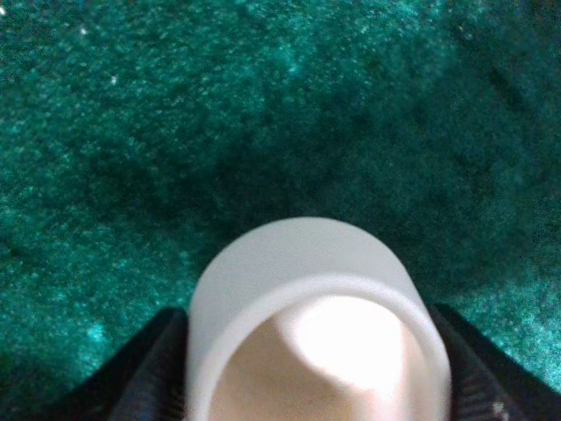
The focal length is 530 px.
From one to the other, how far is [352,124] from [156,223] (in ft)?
0.17

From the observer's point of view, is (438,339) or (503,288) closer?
(438,339)

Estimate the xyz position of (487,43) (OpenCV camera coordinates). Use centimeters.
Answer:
(4.4, -3.5, 11.5)

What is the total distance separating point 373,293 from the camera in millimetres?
92

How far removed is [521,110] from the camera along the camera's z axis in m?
0.12

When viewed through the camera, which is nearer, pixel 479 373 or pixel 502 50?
pixel 479 373

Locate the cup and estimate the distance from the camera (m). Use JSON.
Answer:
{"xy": [307, 262], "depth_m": 0.094}

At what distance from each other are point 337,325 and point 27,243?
74mm

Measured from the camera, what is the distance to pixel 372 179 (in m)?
0.13

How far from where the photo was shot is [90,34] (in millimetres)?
108

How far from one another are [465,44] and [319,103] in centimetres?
3.3

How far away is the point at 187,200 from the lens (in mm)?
124

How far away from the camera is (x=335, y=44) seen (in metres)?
0.11

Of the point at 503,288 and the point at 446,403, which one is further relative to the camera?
the point at 503,288

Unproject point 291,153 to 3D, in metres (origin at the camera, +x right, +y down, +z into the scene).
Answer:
(0.003, -0.013, 0.122)

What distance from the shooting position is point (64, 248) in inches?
4.99

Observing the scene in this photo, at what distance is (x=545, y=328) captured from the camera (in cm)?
15.0

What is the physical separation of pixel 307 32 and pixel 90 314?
0.09 m
